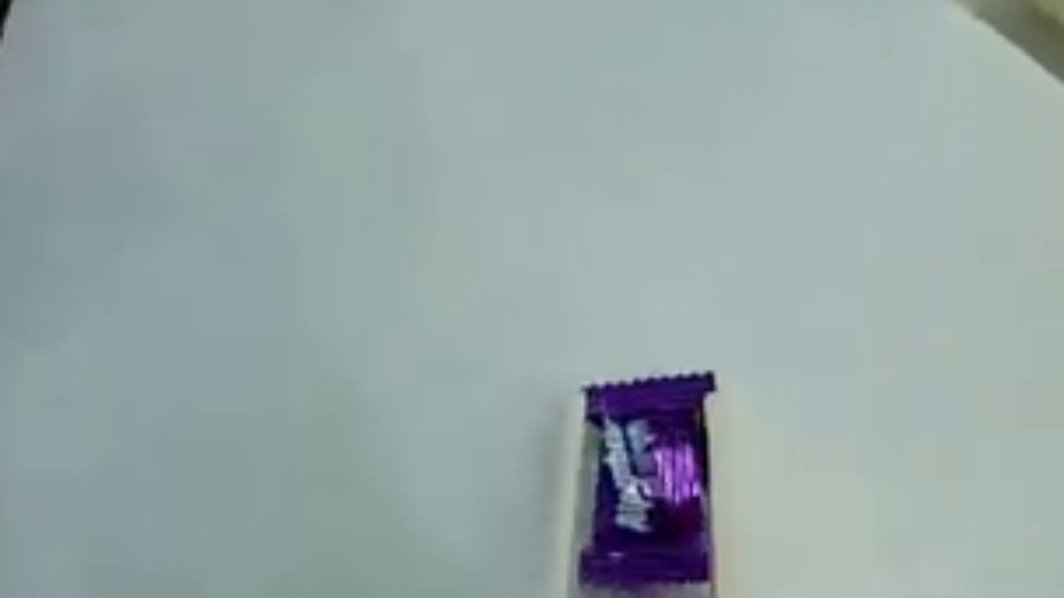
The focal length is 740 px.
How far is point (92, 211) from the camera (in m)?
0.208
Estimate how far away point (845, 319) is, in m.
0.168
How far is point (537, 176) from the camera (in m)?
0.198
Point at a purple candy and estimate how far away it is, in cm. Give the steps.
Location: (652, 449)
Edges: (594, 481), (706, 483)
Span in pixels = sqrt((706 - 594)^2 + (483 - 481)^2) = 112 px
Actual span: about 2.0 cm
Distance from the camera = focal length * actual span / span in pixels = 740 * 2.0 / 112 = 13.2 cm
